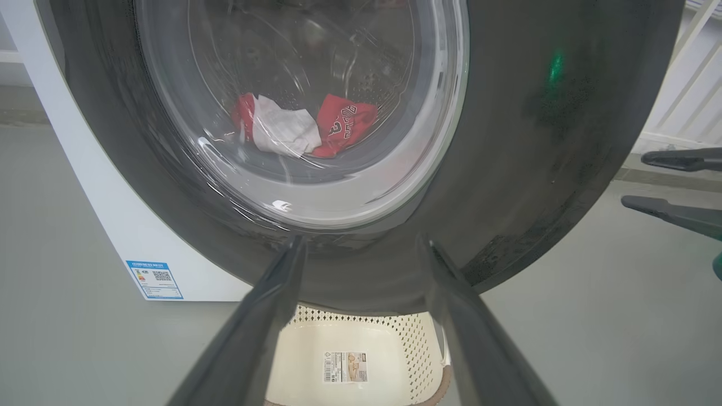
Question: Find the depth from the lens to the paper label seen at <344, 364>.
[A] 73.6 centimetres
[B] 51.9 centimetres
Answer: [B]

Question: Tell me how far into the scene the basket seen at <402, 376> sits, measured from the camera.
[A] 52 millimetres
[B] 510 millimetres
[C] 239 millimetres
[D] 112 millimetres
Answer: [B]

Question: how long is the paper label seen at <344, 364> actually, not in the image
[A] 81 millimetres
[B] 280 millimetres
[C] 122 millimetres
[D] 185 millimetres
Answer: [A]

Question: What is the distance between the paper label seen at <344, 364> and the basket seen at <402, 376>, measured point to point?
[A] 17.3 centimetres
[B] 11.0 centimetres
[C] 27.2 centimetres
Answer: [B]

